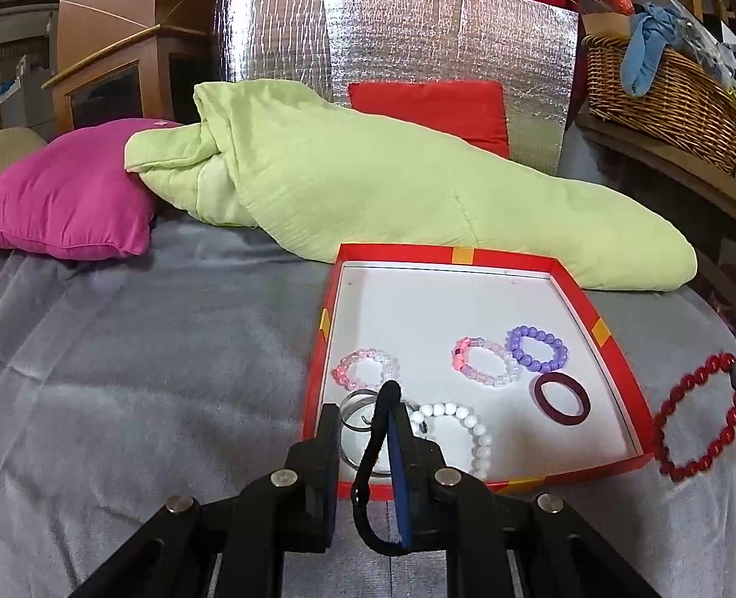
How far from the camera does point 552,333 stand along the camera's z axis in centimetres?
29.7

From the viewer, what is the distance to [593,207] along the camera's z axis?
1.252 feet

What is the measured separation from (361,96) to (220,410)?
0.830 m

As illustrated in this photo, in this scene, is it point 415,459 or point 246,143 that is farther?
point 246,143

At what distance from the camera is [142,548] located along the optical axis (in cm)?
4.4

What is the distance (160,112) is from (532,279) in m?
0.844

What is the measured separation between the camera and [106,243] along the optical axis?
34.4cm

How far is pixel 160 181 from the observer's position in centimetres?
36.0

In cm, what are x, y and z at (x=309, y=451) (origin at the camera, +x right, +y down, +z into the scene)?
(-1.7, 4.4, 9.1)

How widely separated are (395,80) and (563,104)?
0.478m

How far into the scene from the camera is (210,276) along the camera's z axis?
39.0 cm

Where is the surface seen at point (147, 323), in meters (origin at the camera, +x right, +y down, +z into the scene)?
(-0.239, 0.022, 0.311)

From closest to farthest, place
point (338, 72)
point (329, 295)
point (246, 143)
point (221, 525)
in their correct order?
point (221, 525)
point (329, 295)
point (246, 143)
point (338, 72)

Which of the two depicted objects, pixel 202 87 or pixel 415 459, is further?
pixel 202 87

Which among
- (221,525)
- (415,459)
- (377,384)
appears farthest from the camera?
(377,384)

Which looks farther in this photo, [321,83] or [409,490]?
[321,83]

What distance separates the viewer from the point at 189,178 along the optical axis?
0.359 meters

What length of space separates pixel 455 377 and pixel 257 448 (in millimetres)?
159

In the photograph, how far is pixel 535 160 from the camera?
2.743 ft

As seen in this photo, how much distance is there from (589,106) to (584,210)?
53.2 centimetres

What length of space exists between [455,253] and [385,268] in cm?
8.1

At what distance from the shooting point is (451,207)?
0.366 meters

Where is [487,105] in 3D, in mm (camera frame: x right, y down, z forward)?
(310, -510, 742)
